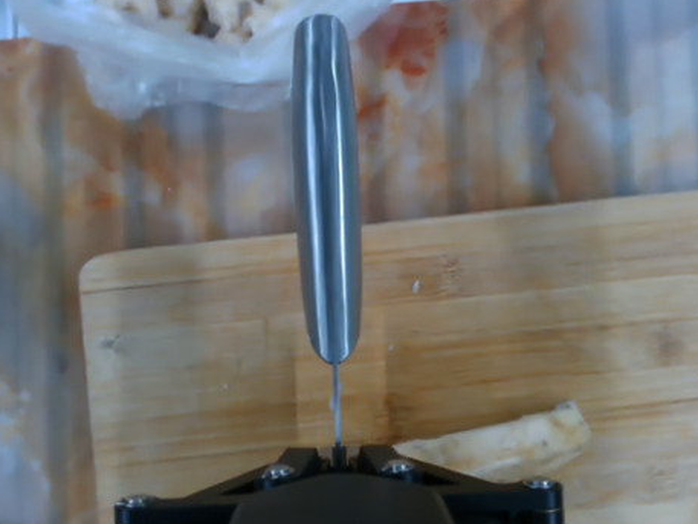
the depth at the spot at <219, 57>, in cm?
30.9

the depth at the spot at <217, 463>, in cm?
31.8

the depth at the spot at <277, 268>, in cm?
32.5

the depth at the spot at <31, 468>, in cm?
33.7

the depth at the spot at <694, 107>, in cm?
34.3

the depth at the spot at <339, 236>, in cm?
16.4

